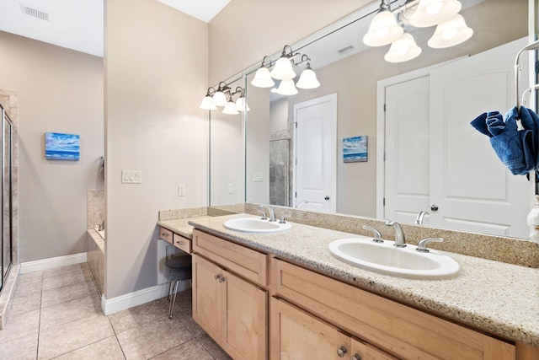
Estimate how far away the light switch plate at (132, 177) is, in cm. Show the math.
Edge pixels: (121, 176), (141, 176)
Physical size ≈ 17.9 cm
Apparent size = 141 - 121 = 20 px
Focal length ≈ 260 px
Distance from the camera = focal length · physical size / apparent size = 260 · 17.9 / 20 = 232.7 cm
